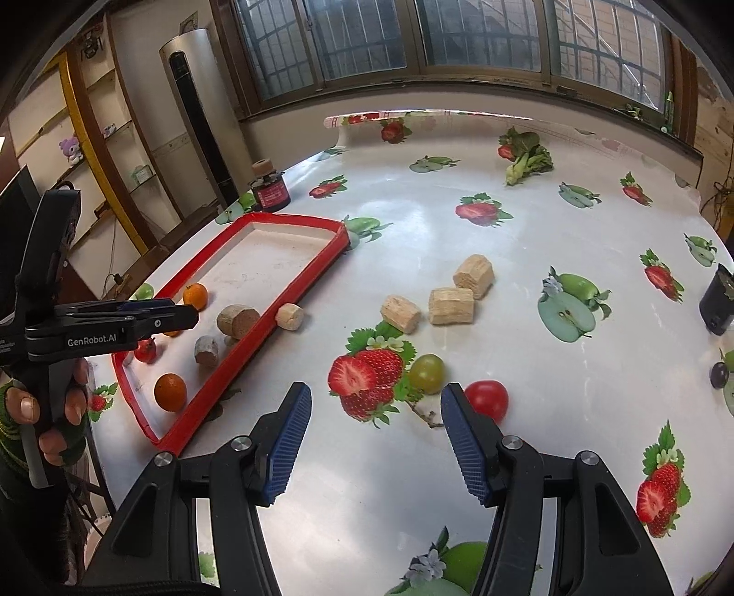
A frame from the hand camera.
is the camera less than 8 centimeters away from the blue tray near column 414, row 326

This image doesn't seem to have a blue tray in it.

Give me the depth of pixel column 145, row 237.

149.8 centimeters

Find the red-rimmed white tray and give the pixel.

column 294, row 286

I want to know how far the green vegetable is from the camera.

37.8 centimeters

